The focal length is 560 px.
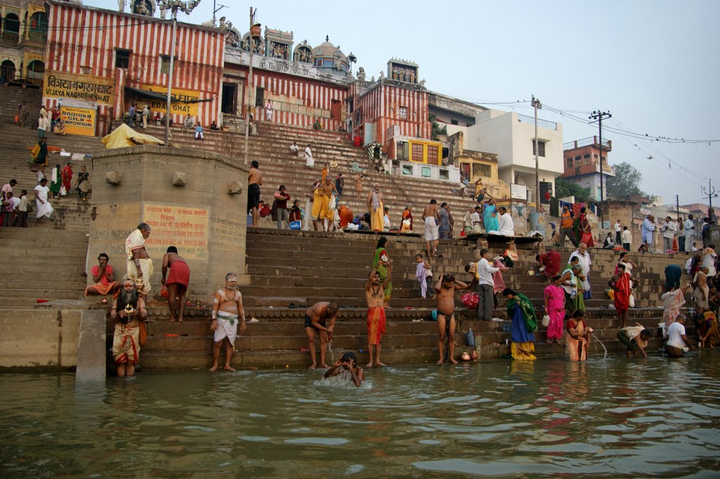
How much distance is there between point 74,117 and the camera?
2488 centimetres

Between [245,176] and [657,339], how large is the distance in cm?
912

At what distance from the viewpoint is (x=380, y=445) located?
441cm

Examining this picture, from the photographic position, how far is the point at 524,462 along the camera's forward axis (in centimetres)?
407

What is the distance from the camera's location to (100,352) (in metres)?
7.06

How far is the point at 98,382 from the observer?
671 cm

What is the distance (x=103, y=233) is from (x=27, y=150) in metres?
12.5

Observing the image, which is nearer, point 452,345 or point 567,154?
point 452,345

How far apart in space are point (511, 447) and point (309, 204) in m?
11.6

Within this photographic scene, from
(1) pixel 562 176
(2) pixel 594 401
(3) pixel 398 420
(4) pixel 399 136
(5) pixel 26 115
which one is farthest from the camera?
(1) pixel 562 176

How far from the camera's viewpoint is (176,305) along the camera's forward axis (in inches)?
342

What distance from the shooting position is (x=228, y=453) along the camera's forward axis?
4.16 metres

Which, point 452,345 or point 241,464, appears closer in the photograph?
point 241,464

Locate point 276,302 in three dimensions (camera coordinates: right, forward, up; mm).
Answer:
(-1425, 9594, -1082)

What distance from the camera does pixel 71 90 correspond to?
25.9 m

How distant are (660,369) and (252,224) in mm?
9497

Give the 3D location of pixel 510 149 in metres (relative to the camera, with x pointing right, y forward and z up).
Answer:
(9.86, 36.66, 5.88)

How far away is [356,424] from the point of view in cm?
504

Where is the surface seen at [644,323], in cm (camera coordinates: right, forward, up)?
(630, 1243, -185)

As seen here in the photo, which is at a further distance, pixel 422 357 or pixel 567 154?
pixel 567 154

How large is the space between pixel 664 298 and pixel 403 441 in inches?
352

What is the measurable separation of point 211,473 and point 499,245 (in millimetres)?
11687

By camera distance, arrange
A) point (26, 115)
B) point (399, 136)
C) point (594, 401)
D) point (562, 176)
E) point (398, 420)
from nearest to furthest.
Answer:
point (398, 420), point (594, 401), point (26, 115), point (399, 136), point (562, 176)
